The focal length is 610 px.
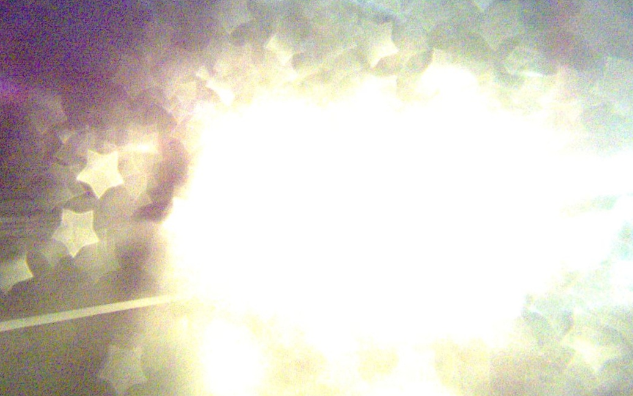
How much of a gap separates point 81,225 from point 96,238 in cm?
52

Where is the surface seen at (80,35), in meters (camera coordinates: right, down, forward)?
(-5.09, -3.38, 12.32)

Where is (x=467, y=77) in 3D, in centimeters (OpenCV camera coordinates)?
(125, -99, 542)

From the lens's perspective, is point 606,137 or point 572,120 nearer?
point 572,120

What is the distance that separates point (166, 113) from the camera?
646 inches

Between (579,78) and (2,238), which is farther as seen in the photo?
(2,238)

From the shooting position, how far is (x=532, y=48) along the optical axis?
655cm

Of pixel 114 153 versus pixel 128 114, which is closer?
pixel 114 153

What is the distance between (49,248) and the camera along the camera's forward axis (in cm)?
876

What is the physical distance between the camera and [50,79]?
12833 mm

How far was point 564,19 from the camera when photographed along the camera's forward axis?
7347 millimetres

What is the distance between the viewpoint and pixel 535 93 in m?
6.61

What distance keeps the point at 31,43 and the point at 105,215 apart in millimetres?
5034

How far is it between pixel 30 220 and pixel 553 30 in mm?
7307

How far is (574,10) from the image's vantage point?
7282 mm

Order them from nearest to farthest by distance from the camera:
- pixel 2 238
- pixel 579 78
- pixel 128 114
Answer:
pixel 579 78 < pixel 2 238 < pixel 128 114

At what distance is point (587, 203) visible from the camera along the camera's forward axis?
776 centimetres

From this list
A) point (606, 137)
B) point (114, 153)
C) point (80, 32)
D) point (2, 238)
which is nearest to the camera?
point (606, 137)

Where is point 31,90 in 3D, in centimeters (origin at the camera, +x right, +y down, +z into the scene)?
(-641, -231, 1270)

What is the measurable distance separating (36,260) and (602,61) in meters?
7.88

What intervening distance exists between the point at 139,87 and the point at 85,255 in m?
8.14

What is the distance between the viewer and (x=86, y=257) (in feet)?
29.3

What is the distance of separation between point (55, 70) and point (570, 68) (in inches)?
428
